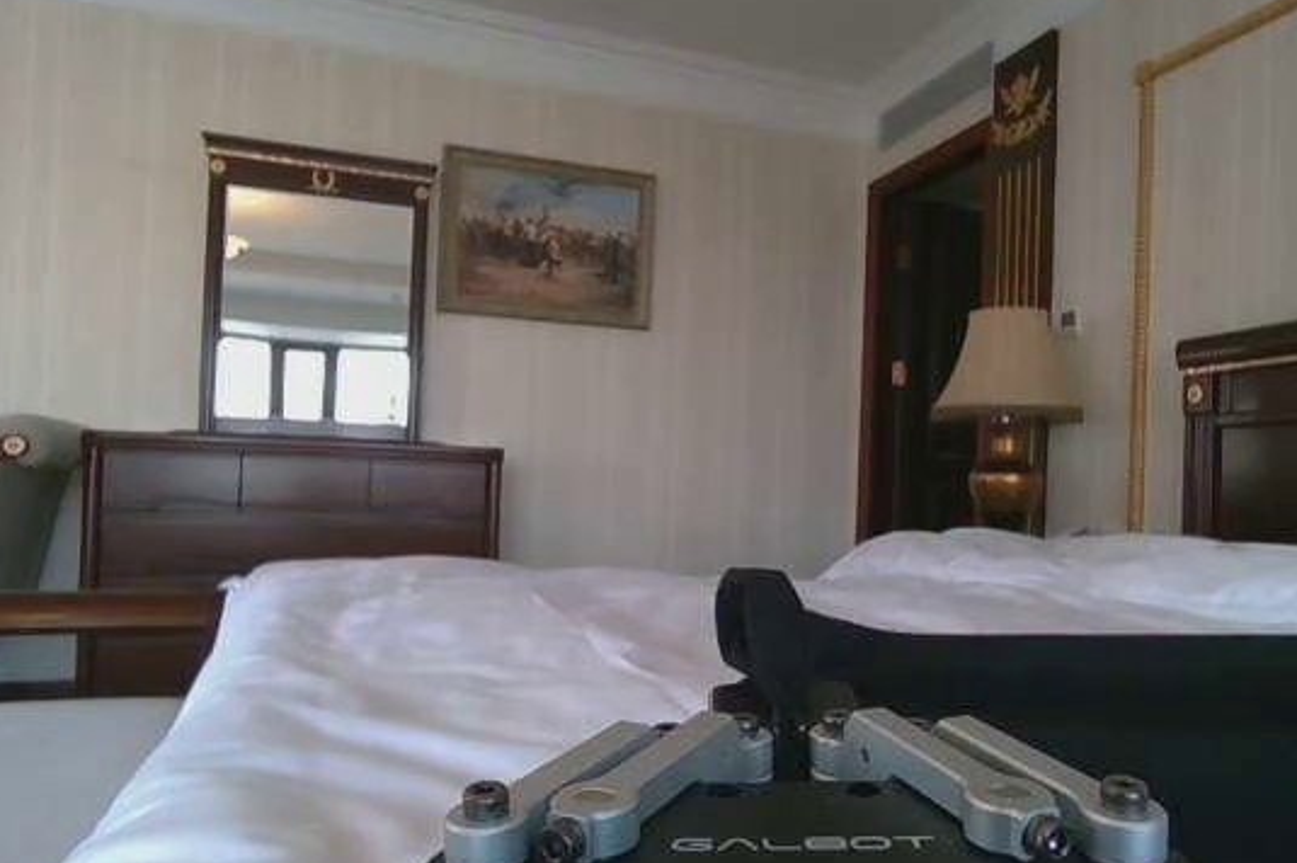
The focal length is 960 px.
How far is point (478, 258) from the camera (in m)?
3.481
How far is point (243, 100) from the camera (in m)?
3.209
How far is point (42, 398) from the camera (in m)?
2.996
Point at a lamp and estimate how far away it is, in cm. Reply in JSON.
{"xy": [1012, 376], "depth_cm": 267.1}
